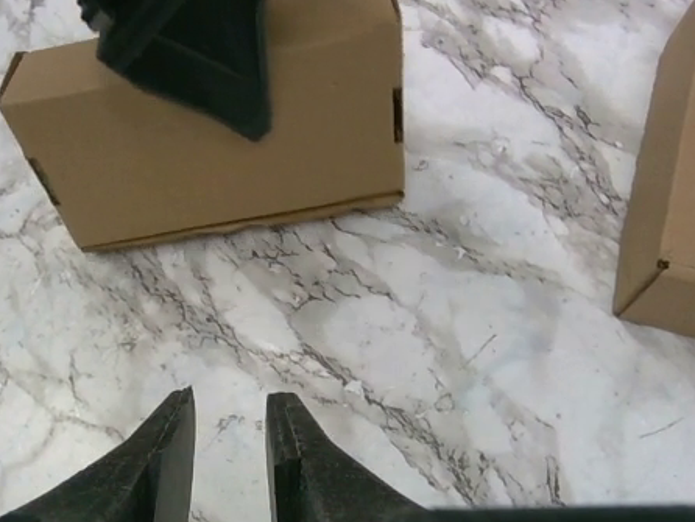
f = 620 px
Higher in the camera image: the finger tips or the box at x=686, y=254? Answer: the box at x=686, y=254
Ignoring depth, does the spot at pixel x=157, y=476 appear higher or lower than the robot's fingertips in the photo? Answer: lower
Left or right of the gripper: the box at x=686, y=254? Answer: right
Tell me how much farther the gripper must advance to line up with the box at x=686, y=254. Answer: 9.6 centimetres
